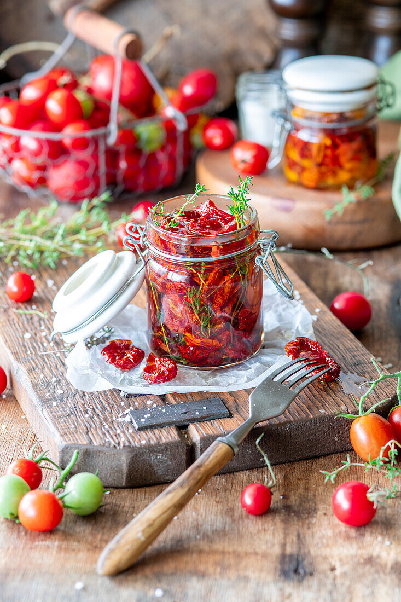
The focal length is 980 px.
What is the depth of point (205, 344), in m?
0.633
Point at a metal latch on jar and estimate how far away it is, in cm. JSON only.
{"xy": [260, 259], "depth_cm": 62.0}
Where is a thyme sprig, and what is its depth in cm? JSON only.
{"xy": [360, 188], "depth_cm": 83.9}
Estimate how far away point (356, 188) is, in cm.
84.4
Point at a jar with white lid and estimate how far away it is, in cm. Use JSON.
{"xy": [180, 288], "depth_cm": 62.1}
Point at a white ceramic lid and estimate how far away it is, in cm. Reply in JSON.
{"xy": [330, 82], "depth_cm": 79.4}
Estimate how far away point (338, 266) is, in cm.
83.5
